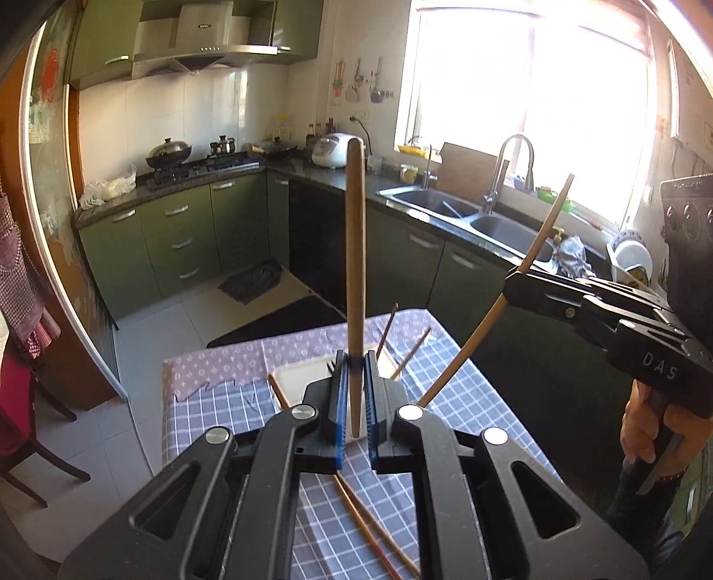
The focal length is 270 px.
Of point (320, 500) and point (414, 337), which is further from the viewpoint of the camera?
point (414, 337)

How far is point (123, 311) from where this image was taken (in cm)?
131.8

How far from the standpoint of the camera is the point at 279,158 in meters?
1.770

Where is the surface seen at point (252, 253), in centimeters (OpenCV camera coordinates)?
(-75.0, -28.7, 190.4)

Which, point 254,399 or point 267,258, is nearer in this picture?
point 254,399

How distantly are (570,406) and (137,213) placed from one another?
2.246 m

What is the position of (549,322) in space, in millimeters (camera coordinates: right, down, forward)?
(636, 98, 725)

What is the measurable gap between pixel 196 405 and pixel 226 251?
5.067 ft

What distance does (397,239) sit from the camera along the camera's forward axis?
3.580ft

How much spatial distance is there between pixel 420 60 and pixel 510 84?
0.593 m

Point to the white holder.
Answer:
(303, 379)

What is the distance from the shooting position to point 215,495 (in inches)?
1.86

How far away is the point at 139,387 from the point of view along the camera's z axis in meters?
1.064

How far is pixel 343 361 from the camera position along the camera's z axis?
0.113 meters

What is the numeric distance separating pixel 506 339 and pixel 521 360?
0.336 feet

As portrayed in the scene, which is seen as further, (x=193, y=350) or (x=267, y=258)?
(x=267, y=258)

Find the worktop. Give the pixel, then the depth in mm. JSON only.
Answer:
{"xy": [468, 402], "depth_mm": 454}

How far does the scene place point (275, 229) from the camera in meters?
1.825

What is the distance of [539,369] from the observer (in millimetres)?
797
